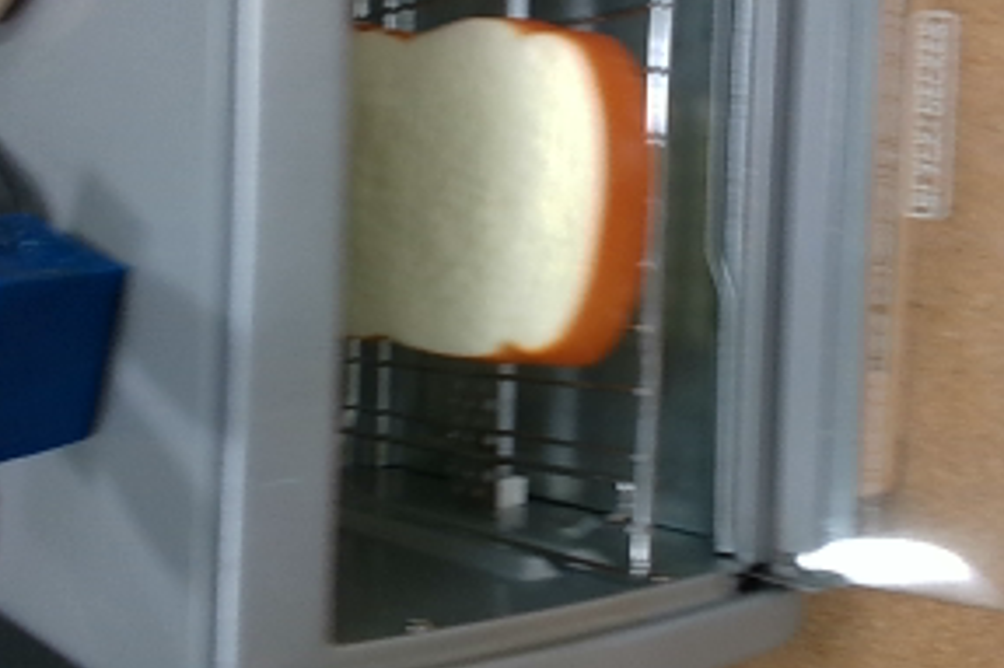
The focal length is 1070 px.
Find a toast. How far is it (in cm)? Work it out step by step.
Pixel: (498, 194)
Edge pixels: (498, 19), (498, 361)
Apparent size = 361 - 19 = 342 px
True size ≈ 10.0 cm
Depth = focal length · true size / apparent size = 1070 · 10.0 / 342 = 31.3 cm
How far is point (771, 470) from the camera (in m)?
0.34
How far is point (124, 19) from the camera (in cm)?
27.5
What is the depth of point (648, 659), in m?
0.29
